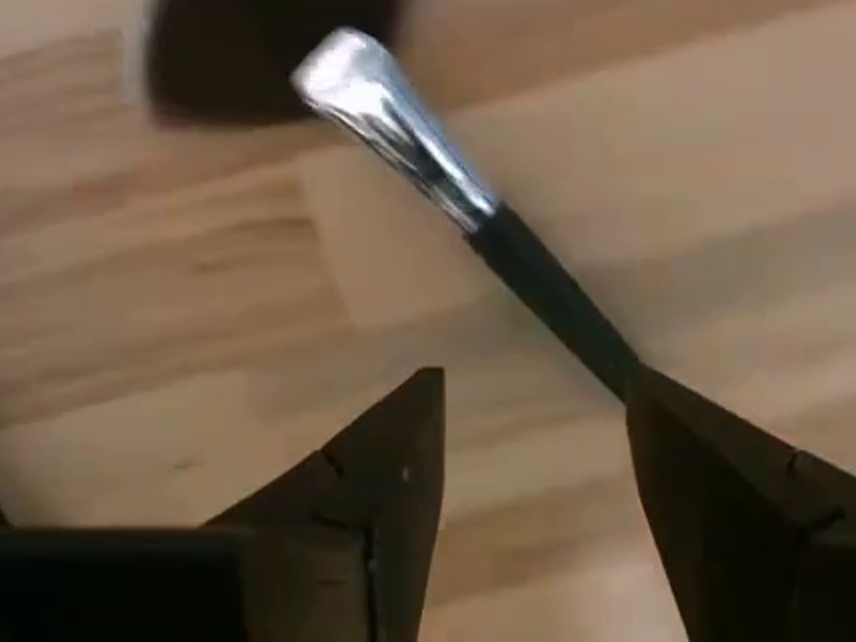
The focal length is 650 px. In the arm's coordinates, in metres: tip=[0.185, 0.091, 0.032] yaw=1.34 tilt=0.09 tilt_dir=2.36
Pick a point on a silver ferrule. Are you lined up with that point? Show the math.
Silver ferrule: pixel (351, 83)
Where the gripper would land: (515, 313)
Offset right in the image ≈ -0.035 m
Offset up in the image ≈ 0.052 m
Image right, in the arm's axes = (cos(yaw), sin(yaw)) = (cos(1.34), sin(1.34)) = (0.229, 0.973)
Image up, in the arm's axes = (-sin(yaw), cos(yaw)) = (-0.973, 0.229)
Move = offset right × image right + offset up × image up = -0.035 × (0.229, 0.973) + 0.052 × (-0.973, 0.229) = (-0.059, -0.022) m
Goal = tip + move = (0.185, 0.091) + (-0.059, -0.022) = (0.126, 0.069) m
Distance to move = √((-0.059)² + (-0.022)²) = 0.063 m
Lined up (within 0.02 m)? 0.063 ≥ 0.02, so no
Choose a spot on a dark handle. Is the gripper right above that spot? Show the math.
Dark handle: pixel (507, 243)
Where the gripper would land: (515, 313)
Offset right in the image ≈ -0.002 m
Offset up in the image ≈ 0.019 m
Image right, in the arm's axes = (cos(yaw), sin(yaw)) = (cos(1.34), sin(1.34)) = (0.229, 0.973)
Image up, in the arm's axes = (-sin(yaw), cos(yaw)) = (-0.973, 0.229)
Move = offset right × image right + offset up × image up = -0.002 × (0.229, 0.973) + 0.019 × (-0.973, 0.229) = (-0.019, 0.002) m
Goal = tip + move = (0.185, 0.091) + (-0.019, 0.002) = (0.166, 0.093) m
Distance to move = √((-0.019)² + 0.002²) = 0.019 m
Lined up (within 0.02 m)? 0.019 < 0.02, so yes
